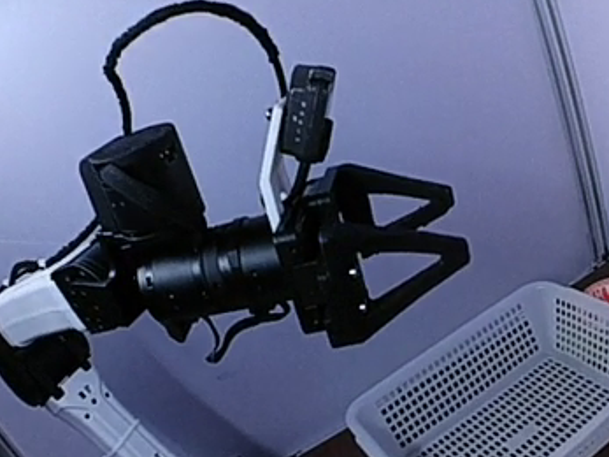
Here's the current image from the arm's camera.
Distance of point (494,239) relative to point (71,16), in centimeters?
70.6 cm

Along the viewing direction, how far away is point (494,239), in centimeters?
92.8 cm

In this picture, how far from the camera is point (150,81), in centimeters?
70.5 cm

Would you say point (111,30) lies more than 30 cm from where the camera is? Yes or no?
Yes

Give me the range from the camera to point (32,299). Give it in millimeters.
482 mm

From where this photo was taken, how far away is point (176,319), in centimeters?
38.0 cm

